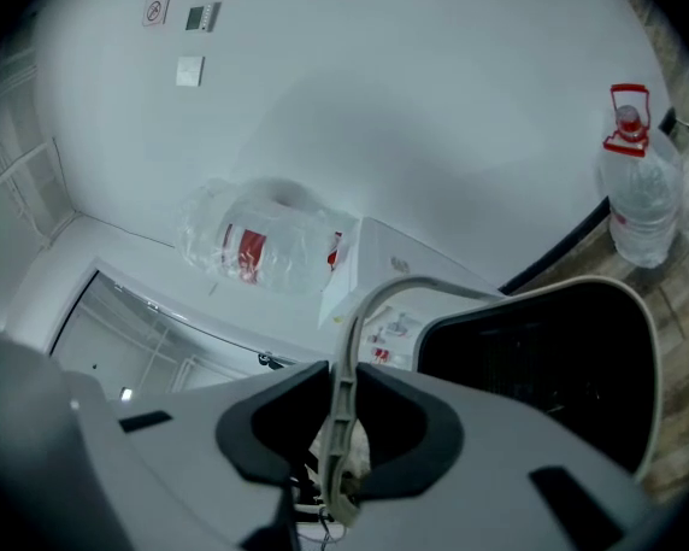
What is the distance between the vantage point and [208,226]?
0.36 metres

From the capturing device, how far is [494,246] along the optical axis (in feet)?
1.68

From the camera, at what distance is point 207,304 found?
835mm

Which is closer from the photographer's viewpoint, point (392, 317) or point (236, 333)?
point (392, 317)

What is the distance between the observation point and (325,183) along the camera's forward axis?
459 mm

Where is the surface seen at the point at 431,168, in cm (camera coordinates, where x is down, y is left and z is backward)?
(-26.2, -21.0, -38.0)

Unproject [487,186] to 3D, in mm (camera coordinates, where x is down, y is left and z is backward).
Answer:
(-237, -373, -375)

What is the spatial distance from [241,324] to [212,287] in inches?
10.74

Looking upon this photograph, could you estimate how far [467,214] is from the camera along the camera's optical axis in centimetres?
45.1

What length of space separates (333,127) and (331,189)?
16.0 centimetres

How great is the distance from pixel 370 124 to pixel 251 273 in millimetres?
434

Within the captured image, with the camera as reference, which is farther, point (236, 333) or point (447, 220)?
point (236, 333)

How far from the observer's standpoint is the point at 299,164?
1.393 ft

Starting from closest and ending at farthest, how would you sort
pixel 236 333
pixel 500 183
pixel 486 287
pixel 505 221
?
pixel 500 183
pixel 505 221
pixel 486 287
pixel 236 333

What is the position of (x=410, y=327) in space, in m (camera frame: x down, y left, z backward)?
(0.152, -0.192, -0.504)

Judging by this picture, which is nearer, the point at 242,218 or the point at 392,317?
the point at 242,218

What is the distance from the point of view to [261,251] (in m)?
0.40

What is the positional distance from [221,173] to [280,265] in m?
0.36

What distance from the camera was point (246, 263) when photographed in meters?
0.40

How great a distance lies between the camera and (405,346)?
60.0 cm

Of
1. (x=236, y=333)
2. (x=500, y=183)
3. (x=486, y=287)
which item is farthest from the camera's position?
(x=236, y=333)

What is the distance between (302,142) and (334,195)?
0.526 ft

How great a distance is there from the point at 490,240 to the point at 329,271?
0.53m
